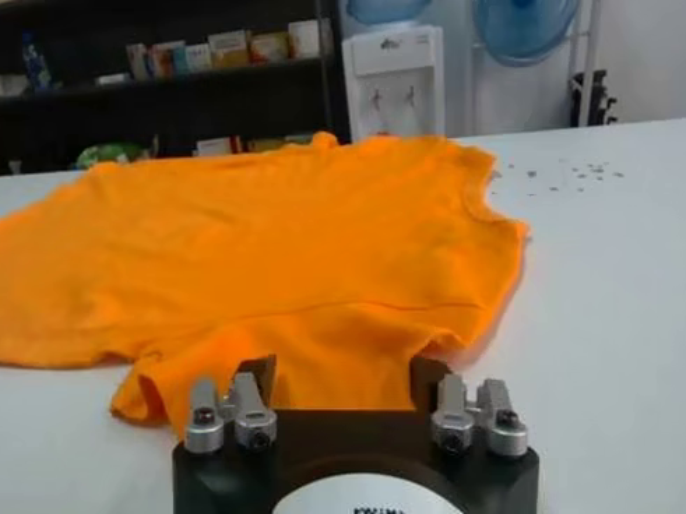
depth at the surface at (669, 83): 65.2 inches
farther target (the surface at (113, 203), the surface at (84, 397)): the surface at (113, 203)
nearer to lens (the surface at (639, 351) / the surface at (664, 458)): the surface at (664, 458)
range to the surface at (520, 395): 7.8 inches
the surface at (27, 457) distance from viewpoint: 7.7 inches
